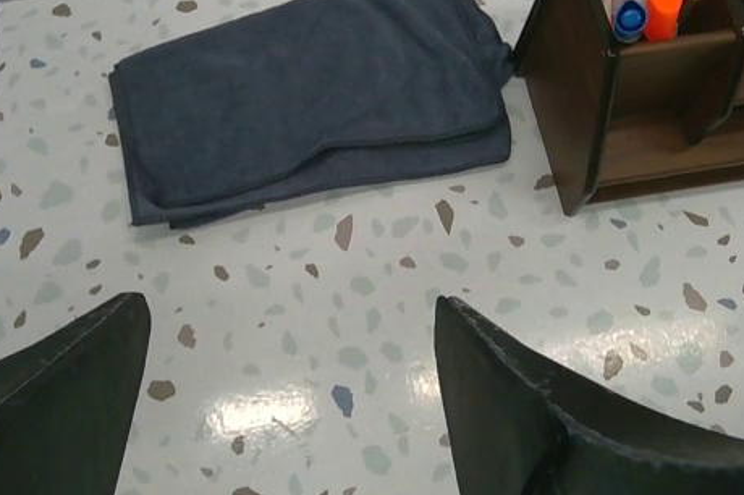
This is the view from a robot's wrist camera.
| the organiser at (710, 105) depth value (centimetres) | 38.6 |
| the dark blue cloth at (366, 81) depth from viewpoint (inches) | 19.4 |
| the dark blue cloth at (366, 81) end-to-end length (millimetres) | 312 |
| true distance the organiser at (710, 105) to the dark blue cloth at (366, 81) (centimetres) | 23.5 |
